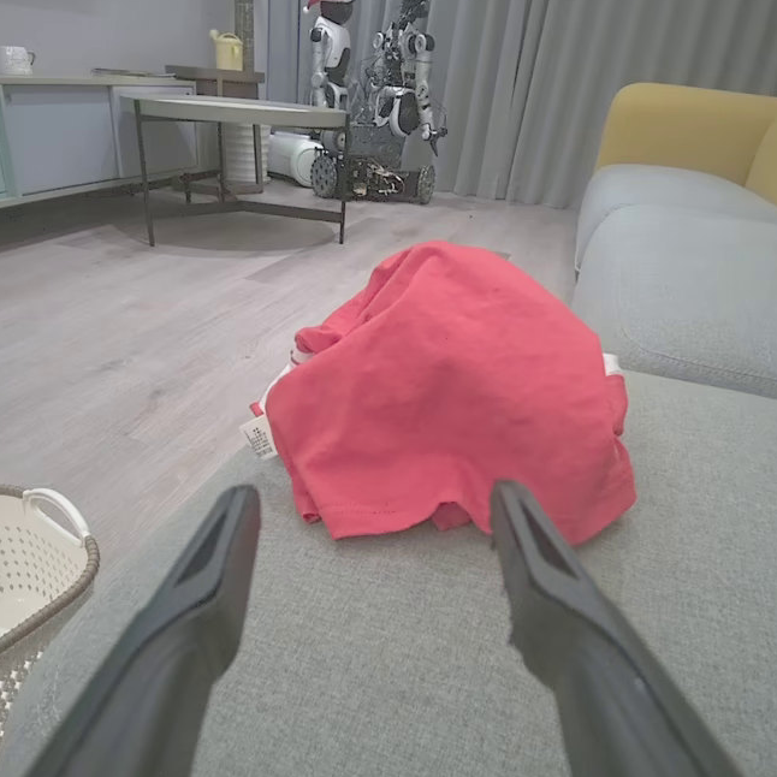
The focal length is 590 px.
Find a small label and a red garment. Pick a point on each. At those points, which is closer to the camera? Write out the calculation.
Small label: at (266, 434), depth ≈ 36.3 cm
Red garment: at (452, 396), depth ≈ 28.8 cm
Comparison: 28.8 < 36.3
Answer: red garment
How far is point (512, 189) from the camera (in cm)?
358.1
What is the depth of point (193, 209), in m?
2.466
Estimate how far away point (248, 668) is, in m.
0.241
